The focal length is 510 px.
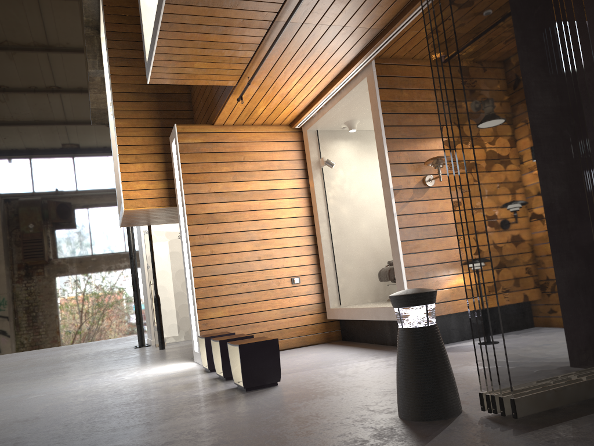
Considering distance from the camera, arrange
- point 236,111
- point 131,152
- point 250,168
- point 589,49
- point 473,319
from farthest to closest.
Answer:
1. point 131,152
2. point 250,168
3. point 236,111
4. point 589,49
5. point 473,319

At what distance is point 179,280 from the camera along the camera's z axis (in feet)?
35.3

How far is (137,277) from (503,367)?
9.45m

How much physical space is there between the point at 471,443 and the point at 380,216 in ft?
17.2

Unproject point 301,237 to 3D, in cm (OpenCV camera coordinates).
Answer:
(7, -16, 705)

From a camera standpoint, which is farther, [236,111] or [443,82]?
[236,111]

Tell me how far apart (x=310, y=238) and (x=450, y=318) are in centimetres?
232

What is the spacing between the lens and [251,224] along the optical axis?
22.4 ft

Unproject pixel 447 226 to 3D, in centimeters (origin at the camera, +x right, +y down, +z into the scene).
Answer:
(159, -24, 543)

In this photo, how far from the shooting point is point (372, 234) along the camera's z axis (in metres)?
7.23

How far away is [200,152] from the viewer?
670 centimetres

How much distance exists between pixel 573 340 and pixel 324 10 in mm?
3212

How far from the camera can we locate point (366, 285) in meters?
7.11

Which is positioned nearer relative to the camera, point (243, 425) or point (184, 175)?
point (243, 425)

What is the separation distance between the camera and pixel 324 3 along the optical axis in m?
4.21

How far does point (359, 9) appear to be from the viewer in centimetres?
438

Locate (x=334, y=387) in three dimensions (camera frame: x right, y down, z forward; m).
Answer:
(0.29, 1.06, 3.91)

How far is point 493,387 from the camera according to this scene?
2606 millimetres

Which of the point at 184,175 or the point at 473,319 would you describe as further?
the point at 184,175

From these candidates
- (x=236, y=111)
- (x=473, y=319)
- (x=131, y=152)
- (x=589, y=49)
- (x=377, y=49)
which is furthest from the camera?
(x=131, y=152)

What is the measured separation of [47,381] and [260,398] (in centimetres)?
423

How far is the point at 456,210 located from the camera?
109 inches

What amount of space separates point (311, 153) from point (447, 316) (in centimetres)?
292
